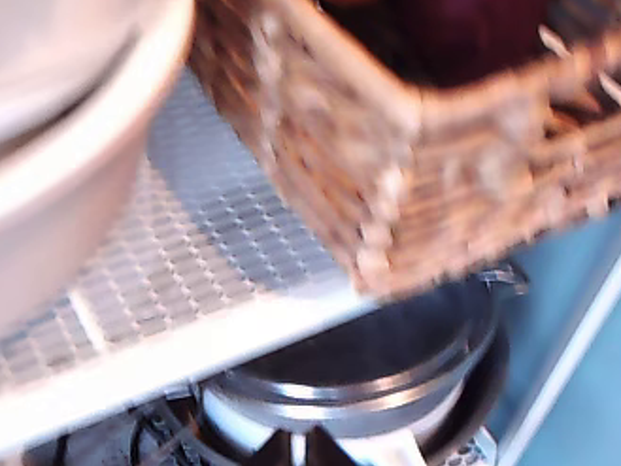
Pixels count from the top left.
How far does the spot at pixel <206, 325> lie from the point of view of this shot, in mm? about 326 mm
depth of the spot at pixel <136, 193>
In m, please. about 0.376 m
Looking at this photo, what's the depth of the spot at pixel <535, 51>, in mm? about 403 mm
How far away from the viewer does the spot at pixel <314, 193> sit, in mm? about 335 mm
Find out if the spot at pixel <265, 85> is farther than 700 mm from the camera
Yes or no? no
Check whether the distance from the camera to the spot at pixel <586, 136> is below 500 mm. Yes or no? yes
